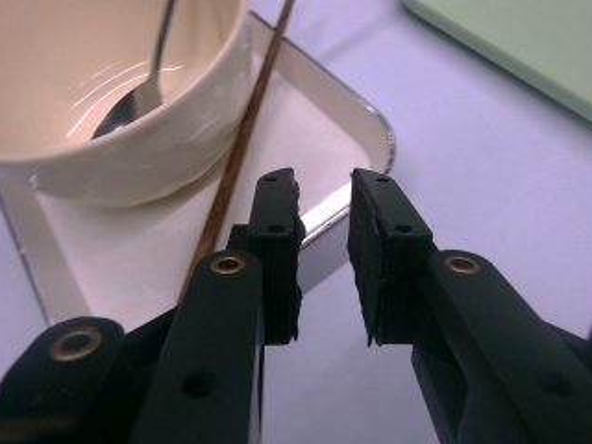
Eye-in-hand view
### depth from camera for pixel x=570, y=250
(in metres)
0.151 metres

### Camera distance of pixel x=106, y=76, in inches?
7.8 inches

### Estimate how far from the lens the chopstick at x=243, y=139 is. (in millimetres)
190 millimetres

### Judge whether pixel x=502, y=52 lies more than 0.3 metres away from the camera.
No

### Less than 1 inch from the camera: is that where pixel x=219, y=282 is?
No

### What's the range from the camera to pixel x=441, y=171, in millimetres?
175 millimetres

